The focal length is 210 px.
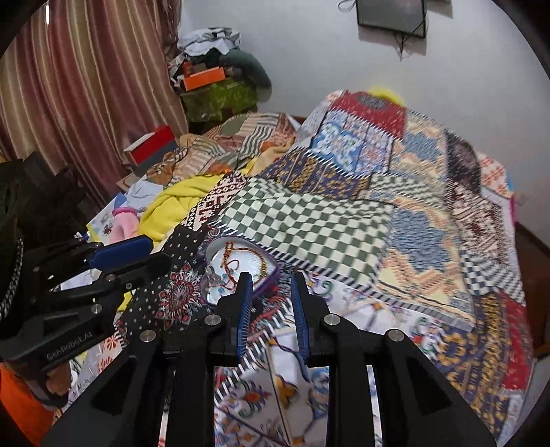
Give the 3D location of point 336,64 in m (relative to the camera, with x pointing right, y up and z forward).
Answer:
(0.440, 1.050, 1.018)

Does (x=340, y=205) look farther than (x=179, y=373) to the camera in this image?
Yes

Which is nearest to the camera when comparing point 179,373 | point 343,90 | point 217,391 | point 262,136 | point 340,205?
point 179,373

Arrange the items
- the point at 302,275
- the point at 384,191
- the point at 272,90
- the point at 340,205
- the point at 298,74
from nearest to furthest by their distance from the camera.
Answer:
the point at 302,275 < the point at 340,205 < the point at 384,191 < the point at 298,74 < the point at 272,90

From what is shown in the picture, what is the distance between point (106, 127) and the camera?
1103 mm

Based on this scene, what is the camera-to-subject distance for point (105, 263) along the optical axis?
0.128 metres

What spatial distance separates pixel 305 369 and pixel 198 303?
0.517 ft

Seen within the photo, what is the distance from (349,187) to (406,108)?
439mm

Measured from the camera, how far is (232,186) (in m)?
0.405

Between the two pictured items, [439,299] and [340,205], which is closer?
[439,299]

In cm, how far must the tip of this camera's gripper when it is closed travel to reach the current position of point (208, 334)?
6.5

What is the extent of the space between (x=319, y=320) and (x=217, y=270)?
20.6 cm

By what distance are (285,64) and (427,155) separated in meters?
1.275

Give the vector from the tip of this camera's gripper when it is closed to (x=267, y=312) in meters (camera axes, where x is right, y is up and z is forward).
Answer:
(-0.001, -0.065, 0.112)

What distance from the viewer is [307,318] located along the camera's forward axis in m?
0.080

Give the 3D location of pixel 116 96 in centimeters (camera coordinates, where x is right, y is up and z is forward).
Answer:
(-114.5, 98.7, 106.2)

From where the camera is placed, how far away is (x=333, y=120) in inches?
20.03

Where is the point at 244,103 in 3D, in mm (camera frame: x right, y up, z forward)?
(-180, 961, 1445)

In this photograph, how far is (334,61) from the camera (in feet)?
3.323

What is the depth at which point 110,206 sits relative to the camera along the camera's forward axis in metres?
0.748

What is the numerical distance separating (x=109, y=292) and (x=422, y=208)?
438mm

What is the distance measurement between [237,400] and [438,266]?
1.022 ft

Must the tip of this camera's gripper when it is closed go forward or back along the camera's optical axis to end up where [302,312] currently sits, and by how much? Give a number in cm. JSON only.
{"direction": "back", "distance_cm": 4.4}

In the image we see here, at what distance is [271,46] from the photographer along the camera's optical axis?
112.8 cm

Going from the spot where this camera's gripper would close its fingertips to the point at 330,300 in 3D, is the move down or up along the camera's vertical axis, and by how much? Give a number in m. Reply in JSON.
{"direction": "down", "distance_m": 0.047}

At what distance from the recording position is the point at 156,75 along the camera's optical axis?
119.1 cm

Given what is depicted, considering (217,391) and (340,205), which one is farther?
(340,205)
